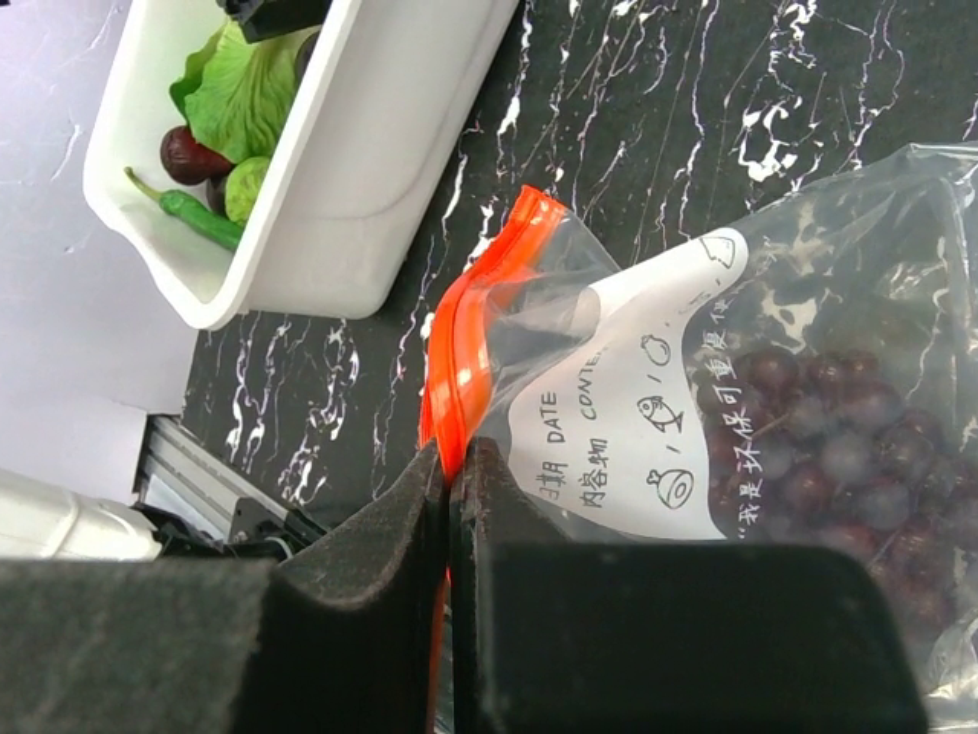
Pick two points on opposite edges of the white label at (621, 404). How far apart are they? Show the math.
Real size ~ 6.4 cm
Edges: (611, 527), (634, 267)
Apparent size = sqrt((634 - 611)**2 + (527 - 267)**2) = 261 px
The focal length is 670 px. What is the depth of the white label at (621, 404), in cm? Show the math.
Depth = focal length * real size / apparent size = 670 * 6.4 / 261 = 16.4 cm
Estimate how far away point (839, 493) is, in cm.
28.5
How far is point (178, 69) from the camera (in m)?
0.574
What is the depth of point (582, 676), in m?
0.030
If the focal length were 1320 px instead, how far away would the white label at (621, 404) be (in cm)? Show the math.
Depth = focal length * real size / apparent size = 1320 * 6.4 / 261 = 32.4 cm
